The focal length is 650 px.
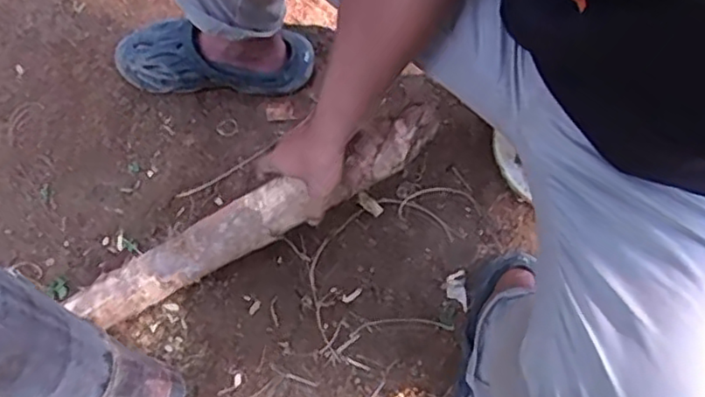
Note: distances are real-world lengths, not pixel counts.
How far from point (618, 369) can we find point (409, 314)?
0.432 metres

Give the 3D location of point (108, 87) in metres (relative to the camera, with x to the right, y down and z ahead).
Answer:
(-0.357, -0.163, 0.959)

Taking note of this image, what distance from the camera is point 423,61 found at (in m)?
0.611

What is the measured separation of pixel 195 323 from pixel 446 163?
1.325 ft

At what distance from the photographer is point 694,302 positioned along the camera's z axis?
0.452 m

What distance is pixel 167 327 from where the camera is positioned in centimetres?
86.9

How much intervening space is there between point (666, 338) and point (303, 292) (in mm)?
514

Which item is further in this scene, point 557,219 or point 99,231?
point 99,231

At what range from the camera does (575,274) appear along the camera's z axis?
498 mm

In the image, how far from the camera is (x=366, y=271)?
87.0 cm

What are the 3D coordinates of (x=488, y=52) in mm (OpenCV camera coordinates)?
(121, -130, 580)

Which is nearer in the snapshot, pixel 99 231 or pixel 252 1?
pixel 252 1

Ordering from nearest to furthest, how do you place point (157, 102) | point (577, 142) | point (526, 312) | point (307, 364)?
1. point (577, 142)
2. point (526, 312)
3. point (307, 364)
4. point (157, 102)

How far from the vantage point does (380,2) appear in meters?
0.515

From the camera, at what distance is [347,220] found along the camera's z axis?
88.6 cm

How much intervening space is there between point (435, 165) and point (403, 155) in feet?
0.527

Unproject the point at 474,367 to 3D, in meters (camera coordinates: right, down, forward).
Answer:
(0.128, 0.177, 0.684)

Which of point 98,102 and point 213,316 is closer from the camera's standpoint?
point 213,316

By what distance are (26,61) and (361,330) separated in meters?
0.637

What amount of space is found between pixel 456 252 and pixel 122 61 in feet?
1.764

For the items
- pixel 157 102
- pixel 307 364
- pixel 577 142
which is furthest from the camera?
pixel 157 102

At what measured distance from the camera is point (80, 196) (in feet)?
2.998

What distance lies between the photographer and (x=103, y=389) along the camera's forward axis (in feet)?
1.606
